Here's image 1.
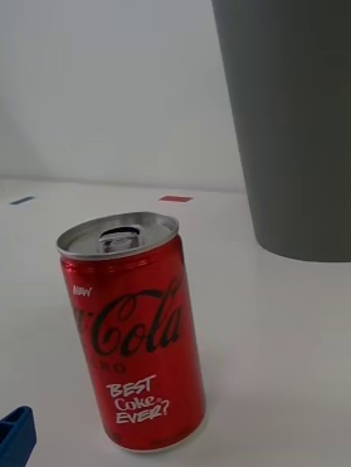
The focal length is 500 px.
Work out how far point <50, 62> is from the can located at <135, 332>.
They're about 655 mm apart.
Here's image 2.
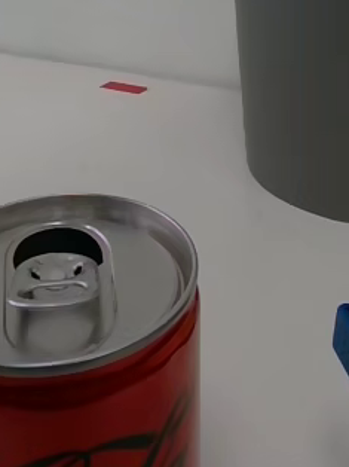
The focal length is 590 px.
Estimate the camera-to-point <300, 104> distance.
The camera is 296 mm from point <300, 104>.
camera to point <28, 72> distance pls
574 mm, roughly.
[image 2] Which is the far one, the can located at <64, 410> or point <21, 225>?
Point <21, 225> is further away.
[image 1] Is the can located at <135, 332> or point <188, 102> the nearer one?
The can located at <135, 332>, by the look of it.
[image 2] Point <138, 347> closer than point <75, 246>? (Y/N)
Y
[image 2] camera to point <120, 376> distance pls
Close to 90 mm.
